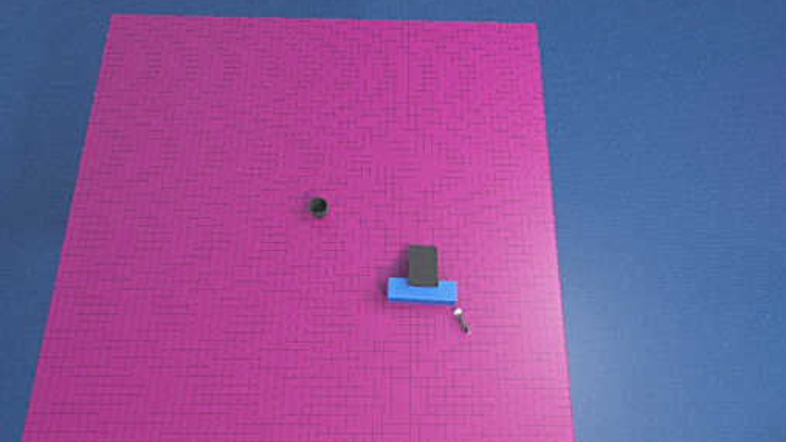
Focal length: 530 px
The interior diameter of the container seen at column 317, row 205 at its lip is 2.7 cm.
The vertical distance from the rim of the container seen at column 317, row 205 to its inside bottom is 2.1 cm.
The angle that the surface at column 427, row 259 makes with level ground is 27°.
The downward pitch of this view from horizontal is 69°.
